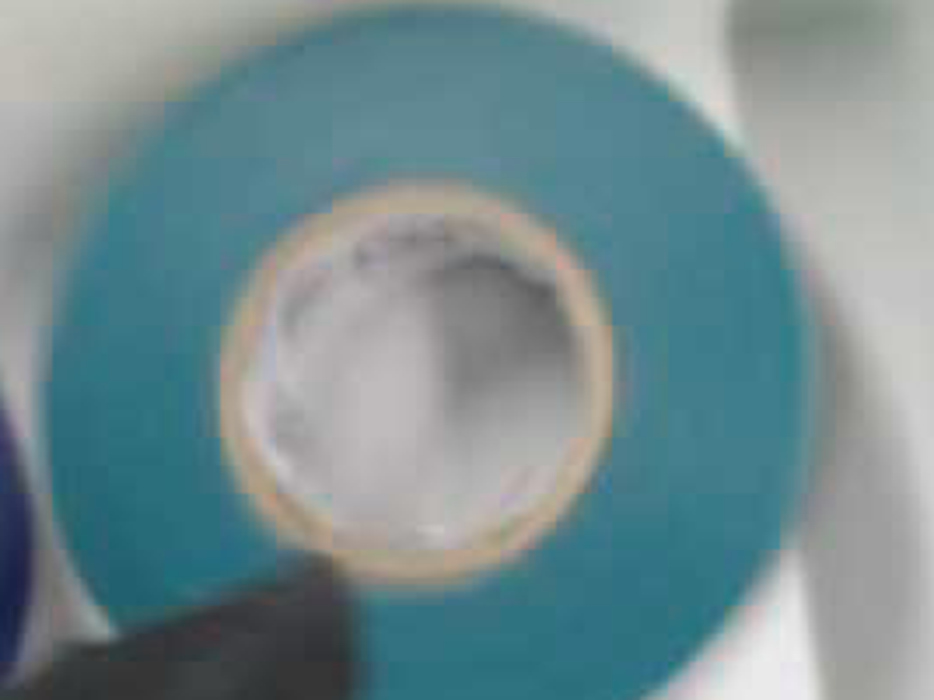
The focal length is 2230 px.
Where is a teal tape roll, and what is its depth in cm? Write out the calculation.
Pixel: (508, 138)
Opposite edges: (118, 185), (752, 577)
Span in pixels = sqrt((752 - 118)^2 + (577 - 185)^2) = 745 px
True span ≈ 6.7 cm
Distance = focal length * true span / span in pixels = 2230 * 6.7 / 745 = 20.1 cm
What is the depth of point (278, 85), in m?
0.198
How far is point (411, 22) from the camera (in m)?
0.197
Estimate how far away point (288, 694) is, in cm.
16.1
